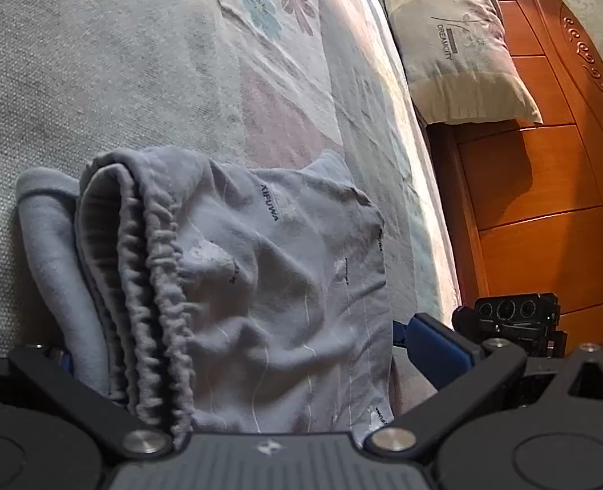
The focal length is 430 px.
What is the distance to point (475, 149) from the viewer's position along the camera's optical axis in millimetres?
1098

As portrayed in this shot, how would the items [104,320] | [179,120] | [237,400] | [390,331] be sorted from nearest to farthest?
1. [104,320]
2. [237,400]
3. [179,120]
4. [390,331]

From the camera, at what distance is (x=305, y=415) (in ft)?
0.671

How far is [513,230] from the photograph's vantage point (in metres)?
1.016

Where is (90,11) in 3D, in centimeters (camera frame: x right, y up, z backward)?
(-8.7, 9.8, -14.2)

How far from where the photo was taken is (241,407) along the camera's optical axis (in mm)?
163

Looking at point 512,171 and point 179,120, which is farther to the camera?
point 512,171

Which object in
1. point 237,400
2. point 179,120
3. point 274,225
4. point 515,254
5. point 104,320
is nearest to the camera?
point 104,320

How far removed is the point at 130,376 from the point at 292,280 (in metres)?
0.117

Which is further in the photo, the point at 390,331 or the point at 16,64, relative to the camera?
the point at 390,331

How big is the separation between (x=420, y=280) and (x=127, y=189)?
1.855 feet

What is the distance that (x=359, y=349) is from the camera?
32.0 centimetres

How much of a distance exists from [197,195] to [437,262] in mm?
687

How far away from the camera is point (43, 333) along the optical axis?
0.366ft

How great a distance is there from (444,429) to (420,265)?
0.588m

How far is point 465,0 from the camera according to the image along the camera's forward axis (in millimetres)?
950

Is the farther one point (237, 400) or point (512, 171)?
point (512, 171)

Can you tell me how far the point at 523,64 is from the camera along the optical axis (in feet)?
3.660

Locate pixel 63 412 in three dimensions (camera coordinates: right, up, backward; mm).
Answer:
(-45, -33, -67)

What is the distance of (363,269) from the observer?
34.8 cm

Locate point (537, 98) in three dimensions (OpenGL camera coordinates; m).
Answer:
(0.718, 0.421, -1.078)

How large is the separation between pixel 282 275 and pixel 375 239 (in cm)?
18.1

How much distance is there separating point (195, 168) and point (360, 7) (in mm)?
718
